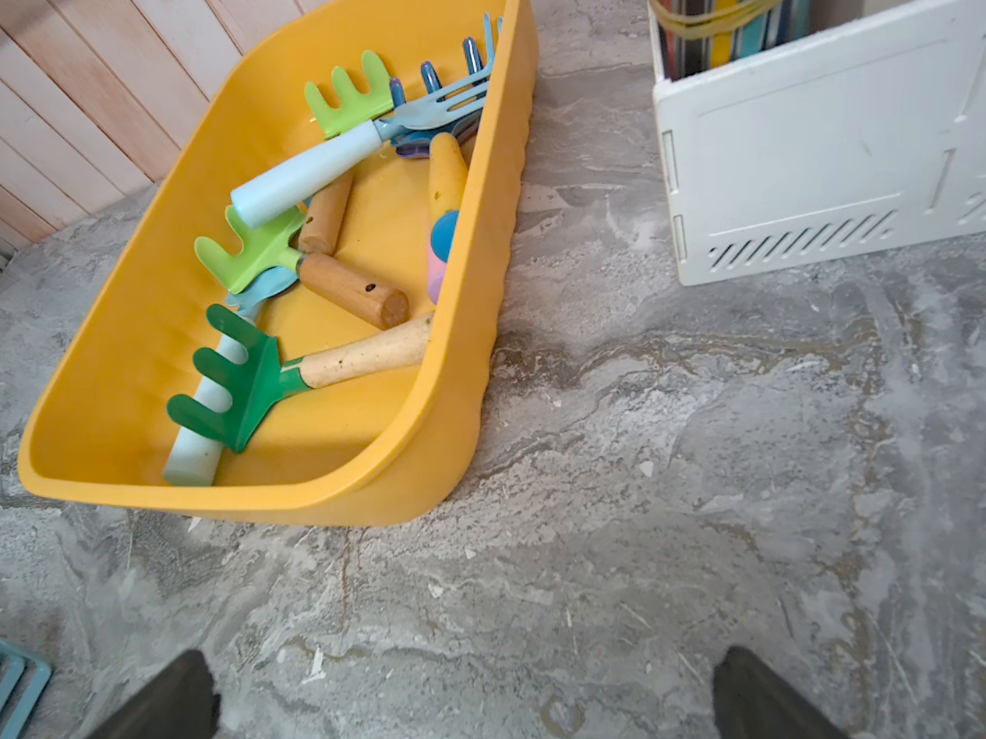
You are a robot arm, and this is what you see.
<question>If we only count the gripper's forward direction, how far is the yellow-orange plastic storage box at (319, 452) from the fingertips? (Unit: mm) Return JSON.</question>
<answer>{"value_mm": 167}</answer>
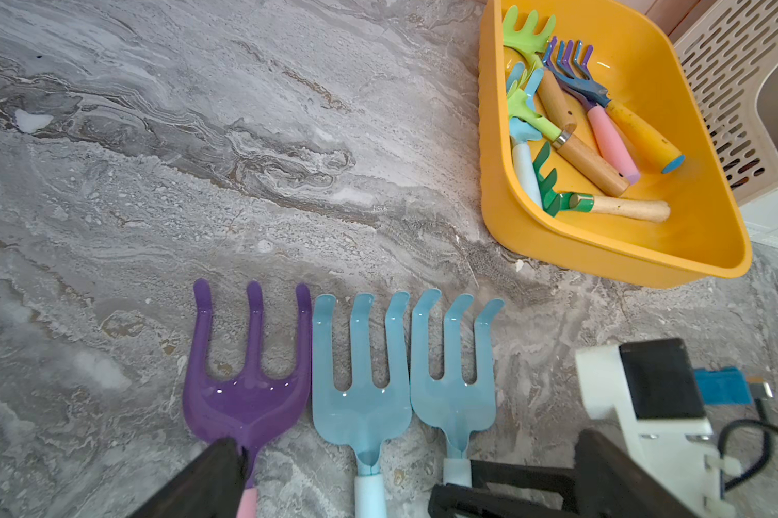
<question>If we only count the gripper's forward direction, how far is the pale blue hand rake at (362, 415) from the fingertips? (Unit: mm) Return JSON.</question>
<answer>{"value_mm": 90}</answer>
